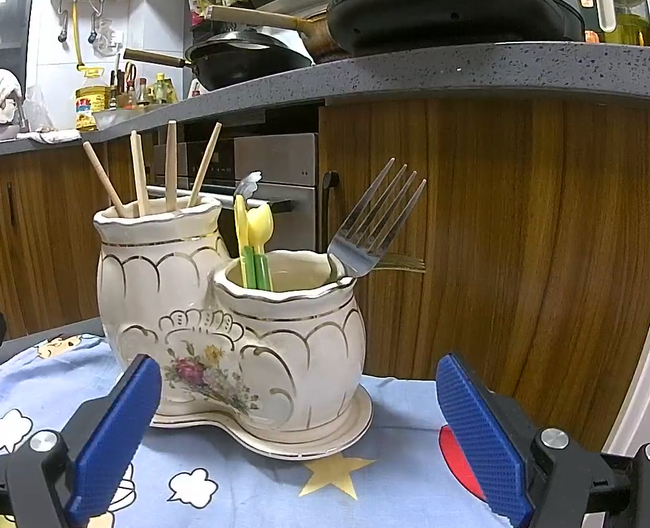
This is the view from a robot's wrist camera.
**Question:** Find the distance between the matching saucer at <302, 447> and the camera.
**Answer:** About 213 millimeters.

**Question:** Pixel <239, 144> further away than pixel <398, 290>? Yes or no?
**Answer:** Yes.

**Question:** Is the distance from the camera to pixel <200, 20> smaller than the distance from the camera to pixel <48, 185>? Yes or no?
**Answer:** No.

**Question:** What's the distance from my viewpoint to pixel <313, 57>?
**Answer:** About 786 millimeters.

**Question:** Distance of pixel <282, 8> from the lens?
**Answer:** About 1189 millimeters.

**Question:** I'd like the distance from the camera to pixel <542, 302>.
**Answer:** About 348 millimeters.

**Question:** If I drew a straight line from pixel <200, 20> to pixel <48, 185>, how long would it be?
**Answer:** About 921 millimeters.

